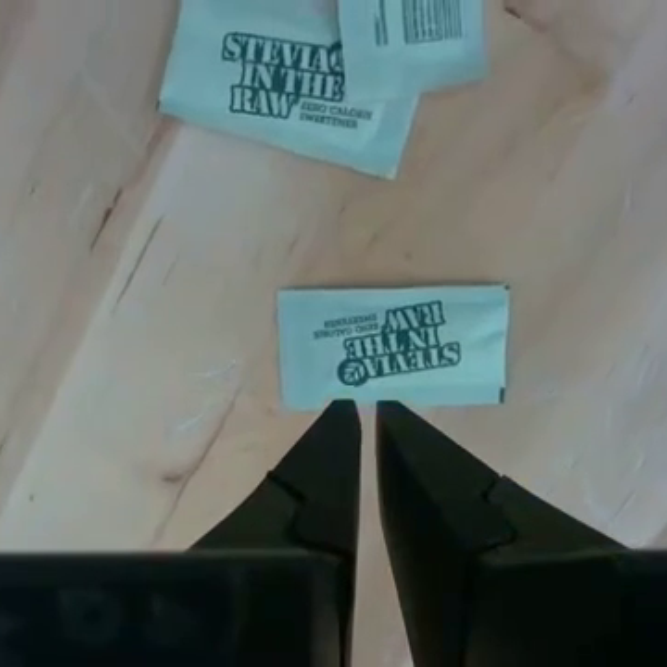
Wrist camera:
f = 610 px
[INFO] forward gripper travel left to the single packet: 6.0cm
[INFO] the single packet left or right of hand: right
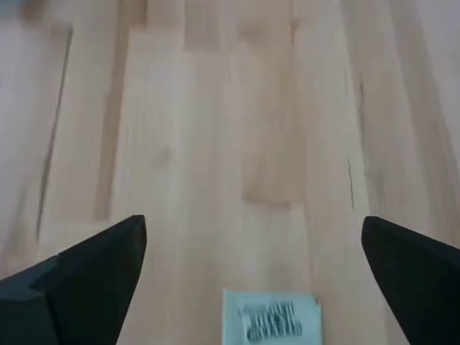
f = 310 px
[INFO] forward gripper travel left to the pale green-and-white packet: 5.5cm
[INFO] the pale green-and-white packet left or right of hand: right
